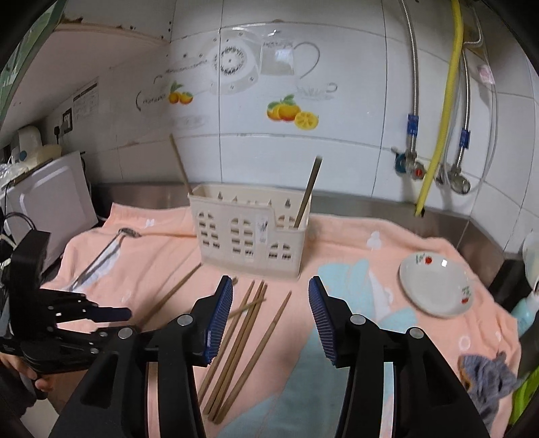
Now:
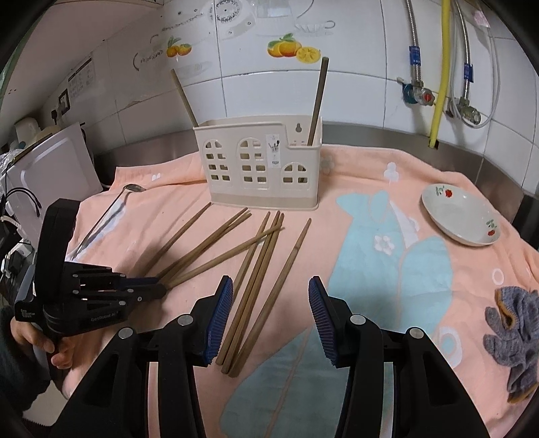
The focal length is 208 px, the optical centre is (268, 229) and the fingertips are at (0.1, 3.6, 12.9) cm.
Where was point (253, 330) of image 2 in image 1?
[234, 389]
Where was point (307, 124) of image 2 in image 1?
[296, 202]
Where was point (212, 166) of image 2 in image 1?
[204, 233]
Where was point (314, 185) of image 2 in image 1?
[297, 261]
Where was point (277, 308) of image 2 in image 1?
[254, 372]
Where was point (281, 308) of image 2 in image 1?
[258, 372]
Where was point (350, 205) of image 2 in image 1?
[330, 276]
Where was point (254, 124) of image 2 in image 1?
[245, 206]
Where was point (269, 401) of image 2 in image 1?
out of view
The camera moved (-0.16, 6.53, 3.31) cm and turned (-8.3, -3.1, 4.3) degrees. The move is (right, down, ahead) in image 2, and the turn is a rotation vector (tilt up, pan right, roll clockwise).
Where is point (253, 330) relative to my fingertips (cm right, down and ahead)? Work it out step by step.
Match in image 1: (234, 389)
Lens distortion: too large to triangulate
Estimated depth ≈ 18.5 cm
Right of the camera ≈ -1.5 cm
Down from the camera ≈ 9.8 cm
Offset = (right, down, depth) - fingertips = (-1.5, 9.8, 18.5) - (0.1, 3.6, 12.9) = (-1.6, 6.2, 5.6) cm
Between the fingers? no
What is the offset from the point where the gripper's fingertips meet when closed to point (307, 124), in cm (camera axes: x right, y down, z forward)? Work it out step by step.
Match in image 1: (296, 202)
Lens distortion: too large to triangulate
Estimated depth ≈ 29.1 cm
Right of the camera ≈ 5.9 cm
Down from the camera ≈ -16.4 cm
Offset = (right, down, depth) - fingertips = (5.9, -16.4, 29.1) - (0.1, 3.6, 12.9) = (5.8, -20.0, 16.2) cm
Between the fingers? no
